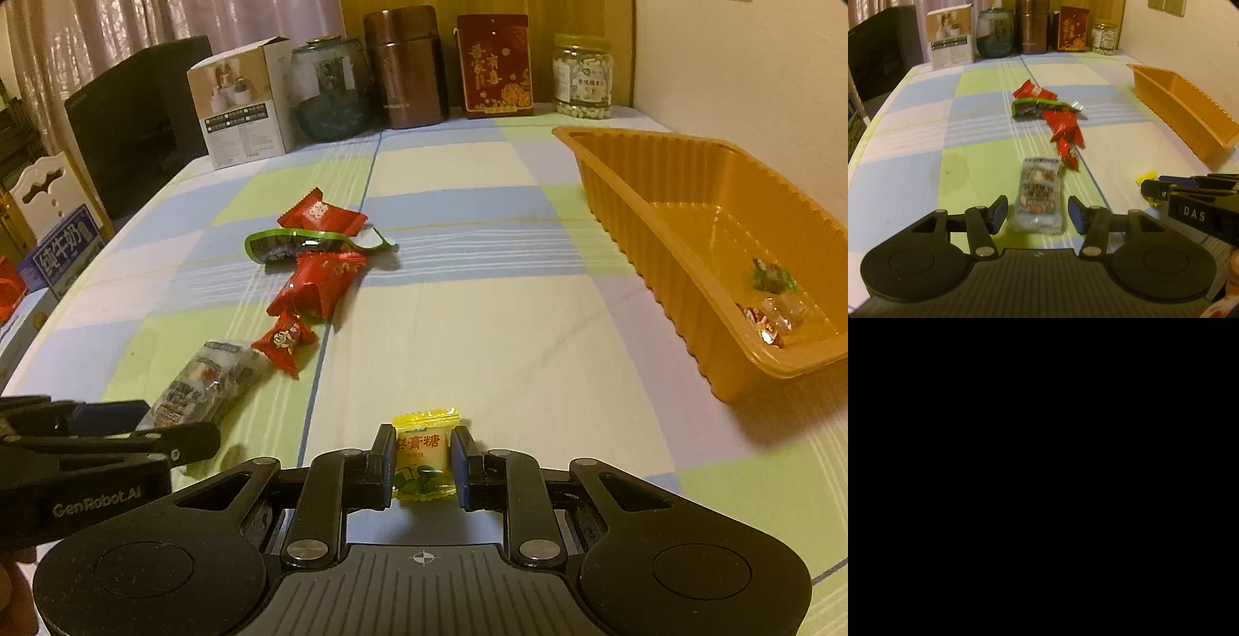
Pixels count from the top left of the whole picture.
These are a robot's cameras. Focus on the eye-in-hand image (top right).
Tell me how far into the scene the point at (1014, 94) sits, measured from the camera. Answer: approx. 11.6 inches
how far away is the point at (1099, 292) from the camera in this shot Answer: approx. 1.6 inches
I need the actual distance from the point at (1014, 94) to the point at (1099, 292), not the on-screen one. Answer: approx. 11.7 inches
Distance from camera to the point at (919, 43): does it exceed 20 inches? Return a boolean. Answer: true
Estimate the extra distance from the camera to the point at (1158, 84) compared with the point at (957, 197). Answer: approx. 3.3 inches
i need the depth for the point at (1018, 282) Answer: approx. 1.8 inches
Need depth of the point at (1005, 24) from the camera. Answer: approx. 17.0 inches
